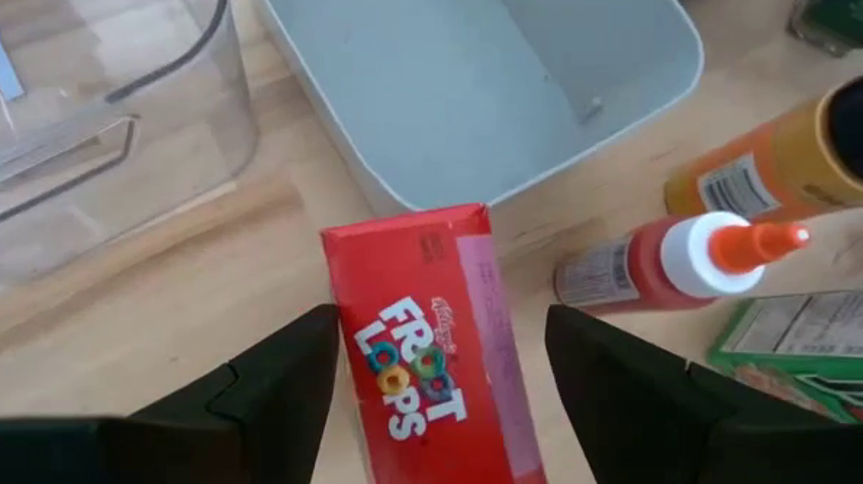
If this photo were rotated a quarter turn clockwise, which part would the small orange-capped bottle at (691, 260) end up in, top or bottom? Bottom
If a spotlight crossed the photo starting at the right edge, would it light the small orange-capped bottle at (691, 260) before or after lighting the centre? Before
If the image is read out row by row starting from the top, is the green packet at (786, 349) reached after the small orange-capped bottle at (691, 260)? Yes
